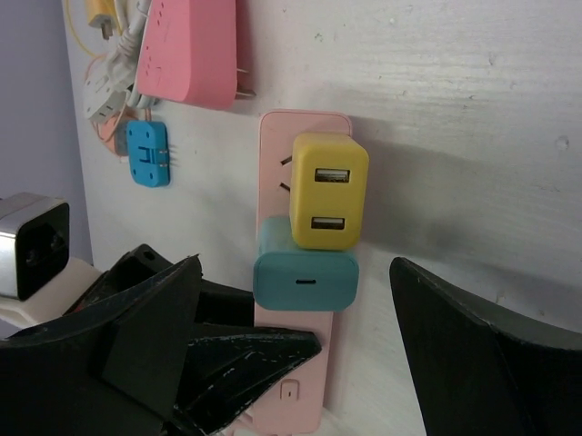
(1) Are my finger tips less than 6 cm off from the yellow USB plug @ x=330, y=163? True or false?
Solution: true
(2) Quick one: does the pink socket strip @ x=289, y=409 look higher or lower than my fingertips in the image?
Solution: The pink socket strip @ x=289, y=409 is lower in the image.
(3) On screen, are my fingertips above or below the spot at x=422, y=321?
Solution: The fingertips appear above the spot at x=422, y=321 in the picture.
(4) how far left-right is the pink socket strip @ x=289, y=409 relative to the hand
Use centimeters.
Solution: Just about 0.4 cm left.
